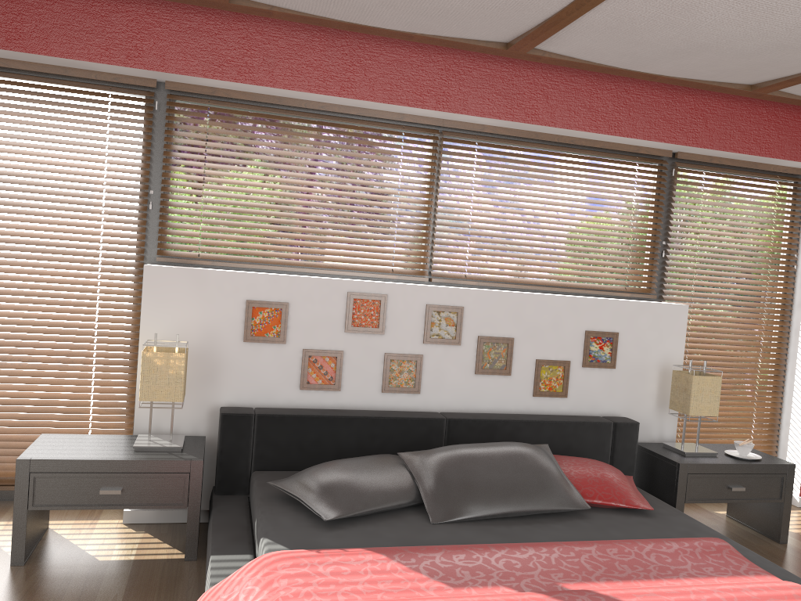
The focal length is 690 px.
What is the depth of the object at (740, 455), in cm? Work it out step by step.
Opposite edges: (724, 452), (761, 457)
True size ≈ 20.0 cm
Size in pixels = √((761 - 724)² + (457 - 452)²) = 37 px
Distance = focal length · true size / size in pixels = 690 · 20.0 / 37 = 373.0 cm
